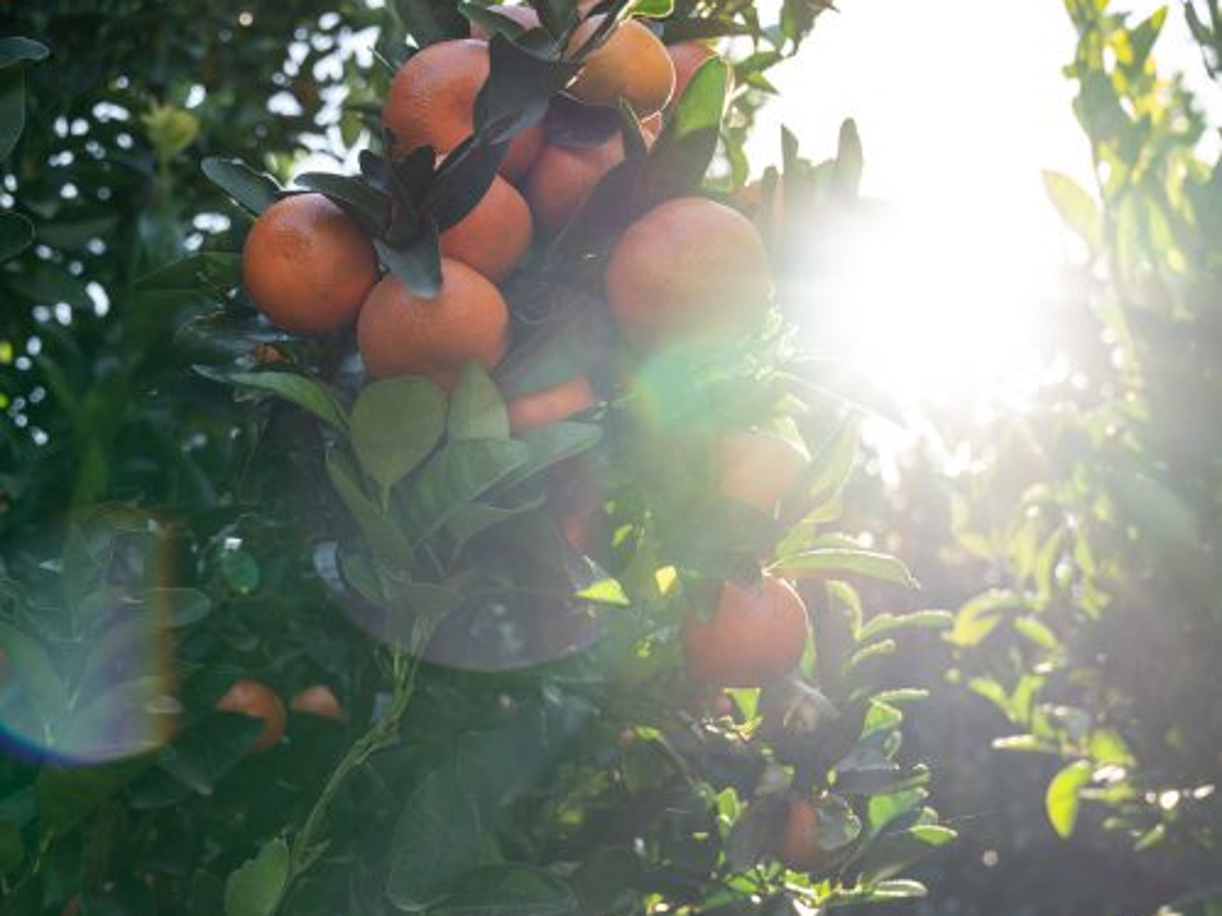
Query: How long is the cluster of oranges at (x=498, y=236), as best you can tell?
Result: 288 millimetres
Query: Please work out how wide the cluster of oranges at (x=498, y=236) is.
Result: 190 millimetres
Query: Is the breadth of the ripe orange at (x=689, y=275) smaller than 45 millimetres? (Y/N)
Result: N
